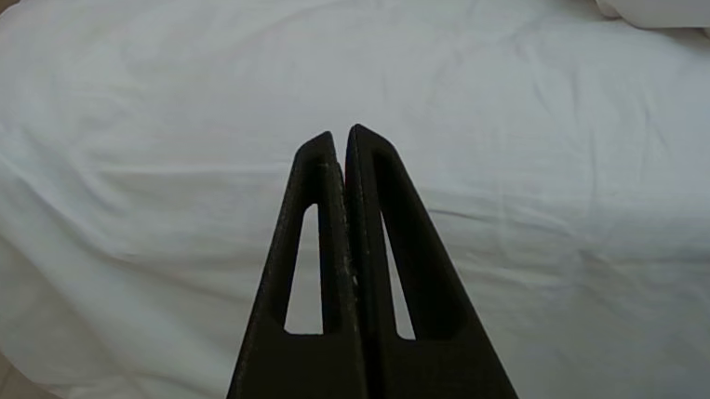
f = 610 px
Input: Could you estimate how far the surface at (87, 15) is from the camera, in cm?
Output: The surface at (87, 15) sits about 39.1 centimetres away.
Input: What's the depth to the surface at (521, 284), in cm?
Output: 36.6 centimetres from the camera.
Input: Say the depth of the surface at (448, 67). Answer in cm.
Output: That's 38.8 centimetres.
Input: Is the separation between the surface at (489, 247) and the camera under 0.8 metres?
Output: Yes.
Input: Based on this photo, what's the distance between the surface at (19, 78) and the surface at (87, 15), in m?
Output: I'd say 0.073 metres.
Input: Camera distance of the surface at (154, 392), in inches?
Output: It's about 16.0 inches away.
